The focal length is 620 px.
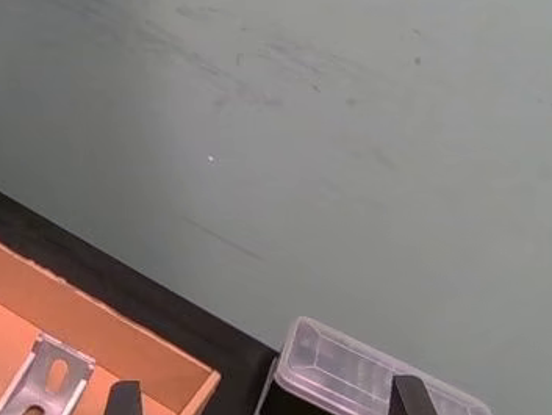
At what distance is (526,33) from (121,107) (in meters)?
0.483

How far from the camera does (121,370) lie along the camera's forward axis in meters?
0.385

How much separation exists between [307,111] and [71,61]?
0.329 metres

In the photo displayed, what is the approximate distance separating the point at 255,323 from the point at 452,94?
370mm

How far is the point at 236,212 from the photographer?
0.779 m

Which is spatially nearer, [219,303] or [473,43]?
[473,43]

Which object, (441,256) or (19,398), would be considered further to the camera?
(441,256)

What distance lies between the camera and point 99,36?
0.781m

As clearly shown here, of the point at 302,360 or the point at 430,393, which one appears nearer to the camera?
the point at 302,360

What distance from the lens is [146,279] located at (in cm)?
51.1

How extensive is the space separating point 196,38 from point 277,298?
0.340 m

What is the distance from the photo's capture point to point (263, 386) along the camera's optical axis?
1.485 ft

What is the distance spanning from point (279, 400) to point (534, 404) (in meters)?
0.459

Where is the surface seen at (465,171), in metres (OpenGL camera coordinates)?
(0.206, 0.040, -0.695)

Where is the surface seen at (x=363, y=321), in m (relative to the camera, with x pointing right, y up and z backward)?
(0.105, -0.139, -0.765)

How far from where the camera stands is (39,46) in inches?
31.85

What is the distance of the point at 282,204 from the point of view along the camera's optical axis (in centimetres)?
76.0

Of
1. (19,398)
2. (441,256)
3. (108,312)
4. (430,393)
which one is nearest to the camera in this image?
(19,398)

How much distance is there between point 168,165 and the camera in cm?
79.1

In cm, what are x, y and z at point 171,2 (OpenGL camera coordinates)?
(-13.0, 25.3, -74.5)

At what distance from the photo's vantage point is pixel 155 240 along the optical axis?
0.821 m

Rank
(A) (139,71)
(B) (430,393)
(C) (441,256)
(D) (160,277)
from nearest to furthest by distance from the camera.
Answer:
(B) (430,393) < (C) (441,256) < (A) (139,71) < (D) (160,277)

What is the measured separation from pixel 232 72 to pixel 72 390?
1.612 ft
